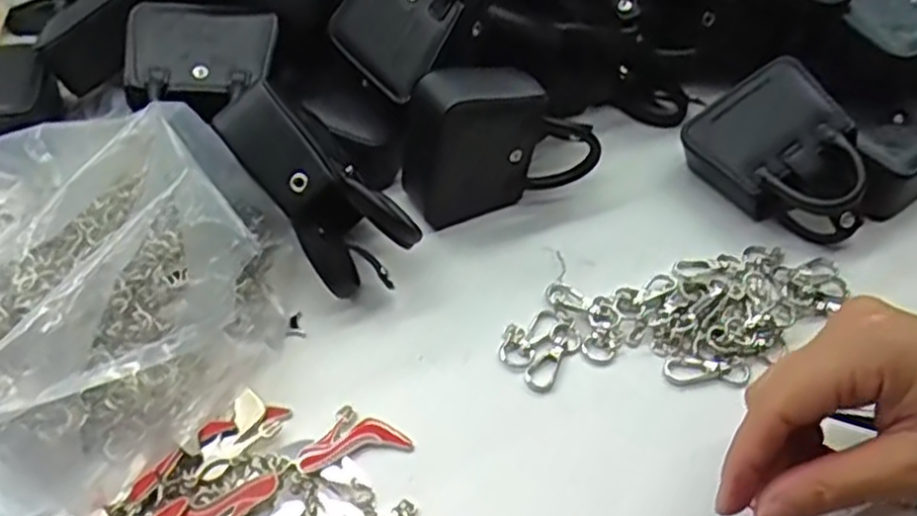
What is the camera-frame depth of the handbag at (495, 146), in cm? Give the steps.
Opposite edges: (404, 148), (600, 148)
Physical size parallel to the image plane ≈ 10.4 cm
Apparent size = 600 − 404 = 196 px
Focal length ≈ 780 px
Distance from the camera = focal length × physical size ÷ apparent size = 780 × 10.4 ÷ 196 = 41.4 cm
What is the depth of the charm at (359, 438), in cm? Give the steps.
Opposite edges: (294, 465), (411, 439)
Physical size parallel to the image plane ≈ 5.0 cm
Apparent size = √((411 − 294)² + (465 − 439)²) = 120 px
Distance from the camera = focal length × physical size ÷ apparent size = 780 × 5.0 ÷ 120 = 32.5 cm
